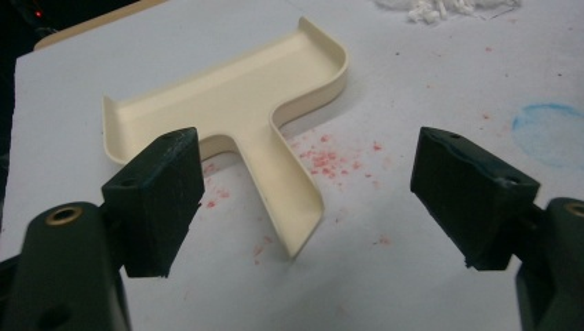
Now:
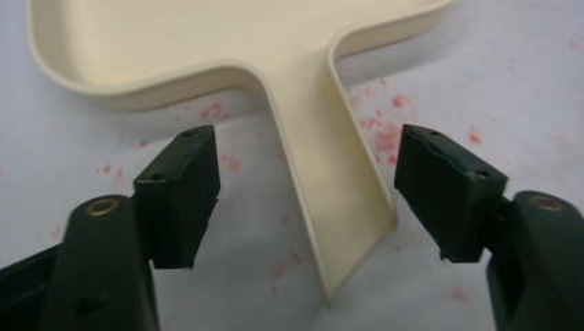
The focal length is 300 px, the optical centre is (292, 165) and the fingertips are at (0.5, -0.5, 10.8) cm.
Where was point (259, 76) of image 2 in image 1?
[232, 136]
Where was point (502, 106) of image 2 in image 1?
[392, 127]
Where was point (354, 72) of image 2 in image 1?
[295, 129]
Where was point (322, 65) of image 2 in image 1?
[268, 124]
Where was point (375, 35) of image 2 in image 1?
[301, 105]
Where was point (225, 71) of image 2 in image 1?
[213, 138]
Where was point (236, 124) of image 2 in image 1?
[224, 172]
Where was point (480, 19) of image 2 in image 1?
[368, 85]
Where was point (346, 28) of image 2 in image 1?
[281, 104]
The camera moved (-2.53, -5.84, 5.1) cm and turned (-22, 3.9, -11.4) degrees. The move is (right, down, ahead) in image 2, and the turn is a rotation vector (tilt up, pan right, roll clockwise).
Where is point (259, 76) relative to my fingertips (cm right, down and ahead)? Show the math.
Same point in image 1: (232, 136)
Lens distortion: small
Without the rotation = (232, 136) rotated by (22, -3.9, 11.4) degrees = (222, -8)
Disparity in y = -8 - 76 = -84 px
Pixels from centre = -8 - 165 = -173 px
Depth = (focal length * move down - pixels from centre * move ahead) / disparity = (300 * (-5.84) - (-173) * 5.1) / (-84) = (-1752 - (-882.3)) / (-84) = -869.7 / (-84) = 10.4 cm
Right of the camera = (x - centre x) * depth / focal length = (259 - 292) * 10.4 / 300 = -1.1 cm
Down from the camera = (y - centre y) * depth / focal length = (76 - 165) * 10.4 / 300 = -3.1 cm
From the fingertips = (right, down, depth) - fingertips = (-1.1, -3.1, 10.4) - (0.5, -0.5, 10.8) = (-1.6, -2.6, -0.4) cm
Would closing now pinch that exact spot? no
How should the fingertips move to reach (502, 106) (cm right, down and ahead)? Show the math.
Same point in image 1: (392, 127)
Lens distortion: small
Without the rotation = (392, 127) rotated by (22, -3.9, 11.4) degrees = (398, 23)
Disparity in x = 398 - 502 = -104 px
Pixels from centre = 398 - 292 = 106 px
Depth = (focal length * move right - pixels from centre * move ahead) / disparity = (300 * (-2.53) - 106 * 5.1) / (-104) = (-759 - 540.6) / (-104) = -1299.6 / (-104) = 12.5 cm
Right of the camera = (x - centre x) * depth / focal length = (502 - 292) * 12.5 / 300 = 8.8 cm
Down from the camera = (y - centre y) * depth / focal length = (106 - 165) * 12.5 / 300 = -2.5 cm
From the fingertips = (right, down, depth) - fingertips = (8.8, -2.5, 12.5) - (0.5, -0.5, 10.8) = (8.3, -2.0, 1.7) cm
Would closing now pinch that exact spot? no
